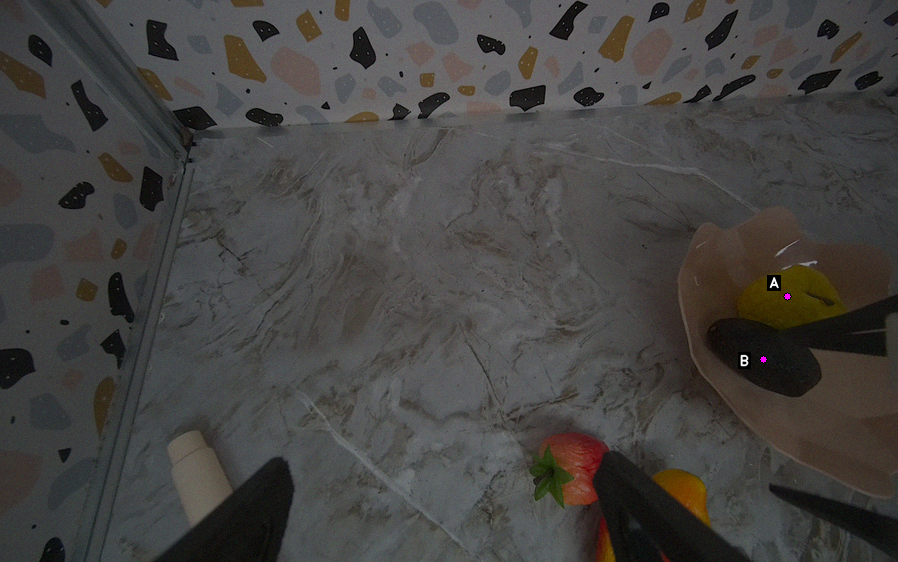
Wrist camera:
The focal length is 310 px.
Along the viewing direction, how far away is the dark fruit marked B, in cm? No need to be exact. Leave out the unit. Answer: 30
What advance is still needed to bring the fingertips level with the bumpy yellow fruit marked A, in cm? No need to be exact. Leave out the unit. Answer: 20
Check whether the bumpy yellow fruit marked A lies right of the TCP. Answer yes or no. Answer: yes
